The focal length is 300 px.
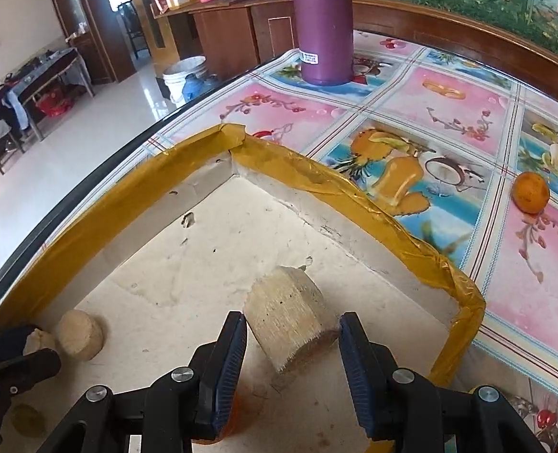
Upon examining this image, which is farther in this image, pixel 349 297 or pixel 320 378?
pixel 349 297

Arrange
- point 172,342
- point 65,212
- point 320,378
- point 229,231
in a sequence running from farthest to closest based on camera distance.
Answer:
point 65,212 → point 229,231 → point 172,342 → point 320,378

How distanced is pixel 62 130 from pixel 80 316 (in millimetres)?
3295

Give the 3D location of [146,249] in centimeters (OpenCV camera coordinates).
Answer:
(-9.0, 1.4, 18.5)

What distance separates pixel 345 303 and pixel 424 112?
217 mm

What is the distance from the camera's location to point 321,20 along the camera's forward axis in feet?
0.819

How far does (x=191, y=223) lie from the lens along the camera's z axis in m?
0.190

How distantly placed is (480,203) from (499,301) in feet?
0.254

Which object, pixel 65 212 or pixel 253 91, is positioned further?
pixel 253 91

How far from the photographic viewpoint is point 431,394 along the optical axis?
6.2cm

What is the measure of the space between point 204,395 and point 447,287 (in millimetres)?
106

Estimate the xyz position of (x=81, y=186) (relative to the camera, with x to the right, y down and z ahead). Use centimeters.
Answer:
(-20.1, -4.4, 24.8)

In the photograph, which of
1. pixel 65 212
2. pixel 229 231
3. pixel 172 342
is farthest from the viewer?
pixel 65 212

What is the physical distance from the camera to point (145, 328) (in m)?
0.151

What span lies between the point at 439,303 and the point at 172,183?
0.168 metres

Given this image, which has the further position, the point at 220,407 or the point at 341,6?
the point at 341,6

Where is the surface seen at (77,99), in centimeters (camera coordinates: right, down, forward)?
(-262.8, -169.6, 290.2)

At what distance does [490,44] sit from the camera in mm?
658

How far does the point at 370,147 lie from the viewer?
0.223 m

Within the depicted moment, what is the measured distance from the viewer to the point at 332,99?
0.279 meters

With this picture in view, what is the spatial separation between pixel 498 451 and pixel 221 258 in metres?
0.162

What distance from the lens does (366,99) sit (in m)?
0.274

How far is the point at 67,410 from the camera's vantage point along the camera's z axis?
0.119m
